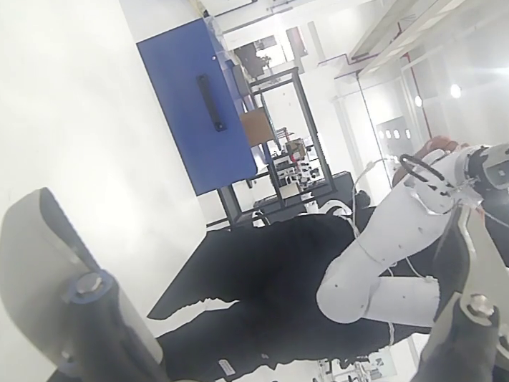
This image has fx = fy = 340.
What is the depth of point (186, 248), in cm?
64.4
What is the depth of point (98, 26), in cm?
58.9
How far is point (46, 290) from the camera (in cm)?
7.6
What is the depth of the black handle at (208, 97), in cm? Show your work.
Actual span ≈ 14.0 cm
Edge pixels: (201, 75), (220, 131)
Span in pixels = √((220 − 201)² + (131 − 75)²) = 59 px
Distance from the camera = focal length × actual span / span in pixels = 340 × 14.0 / 59 = 80.7 cm
